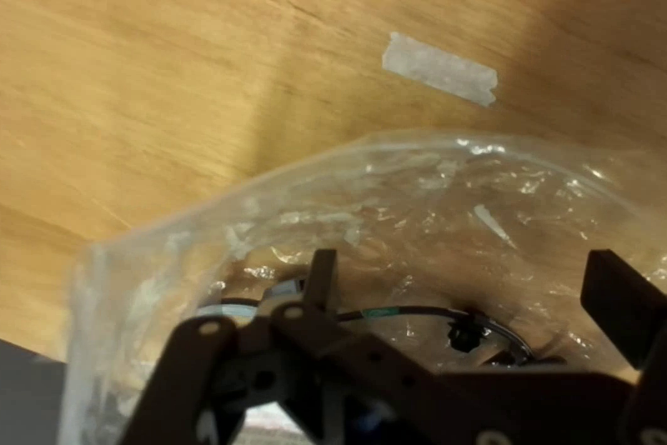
Before I go further, how long is the pale tape strip? Measure in millimeters. A rough figure will do. Leave out the unit. -> 41
Tell me the width of the pale tape strip in the real world. Measure in millimeters. A rough figure will do. Leave out the unit. -> 13
